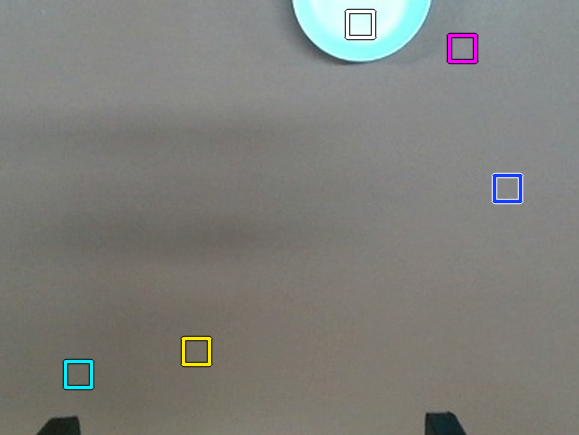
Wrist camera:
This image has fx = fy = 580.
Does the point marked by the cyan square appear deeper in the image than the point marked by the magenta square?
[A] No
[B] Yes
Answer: [B] Yes
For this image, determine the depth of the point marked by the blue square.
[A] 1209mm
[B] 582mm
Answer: [B] 582mm
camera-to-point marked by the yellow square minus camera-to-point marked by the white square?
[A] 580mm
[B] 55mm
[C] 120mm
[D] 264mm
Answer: [C] 120mm
